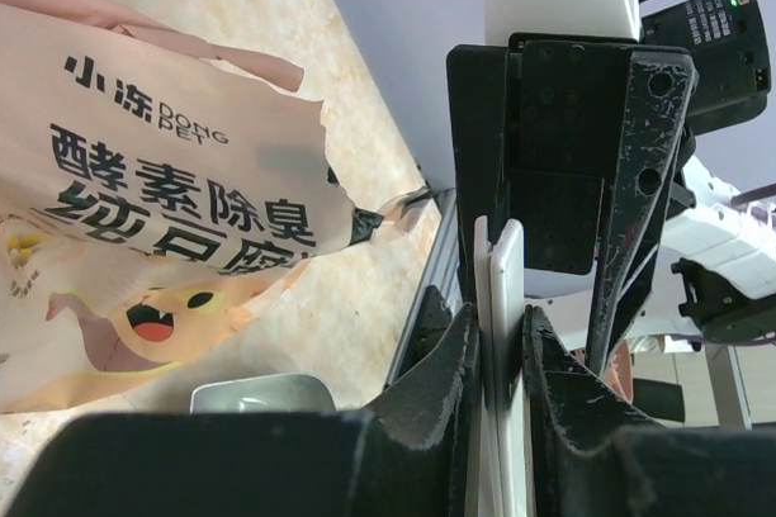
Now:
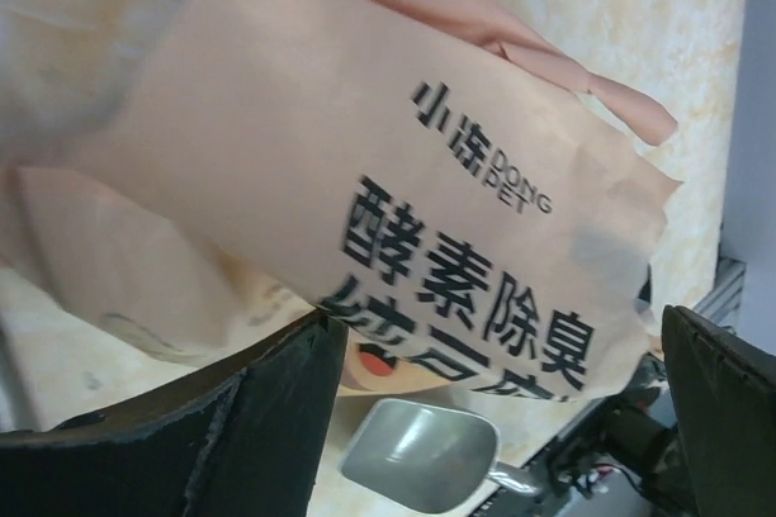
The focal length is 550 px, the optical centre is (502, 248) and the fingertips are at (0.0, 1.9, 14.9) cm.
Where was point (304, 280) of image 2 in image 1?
[38, 185]
